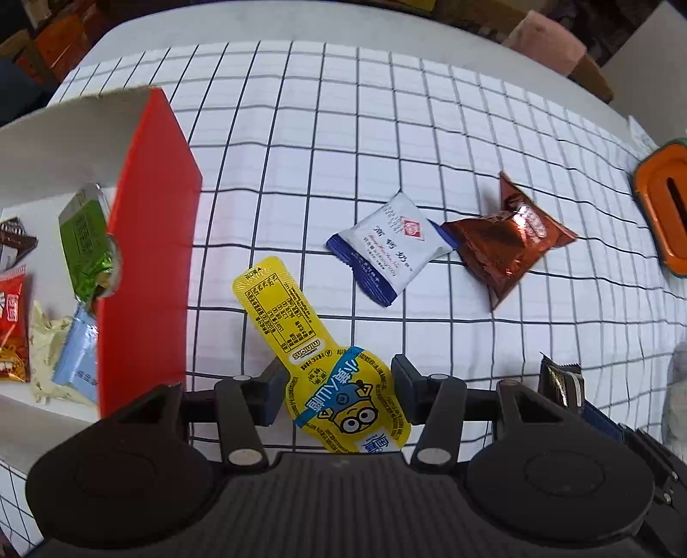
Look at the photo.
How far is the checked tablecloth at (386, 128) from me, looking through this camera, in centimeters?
28.1 centimeters.
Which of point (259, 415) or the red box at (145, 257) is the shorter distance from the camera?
Point (259, 415).
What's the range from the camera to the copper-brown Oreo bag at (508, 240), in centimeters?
24.0 centimeters.
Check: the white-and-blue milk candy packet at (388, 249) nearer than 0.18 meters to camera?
No.
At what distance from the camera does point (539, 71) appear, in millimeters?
364 millimeters.
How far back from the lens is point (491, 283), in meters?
0.249 meters.
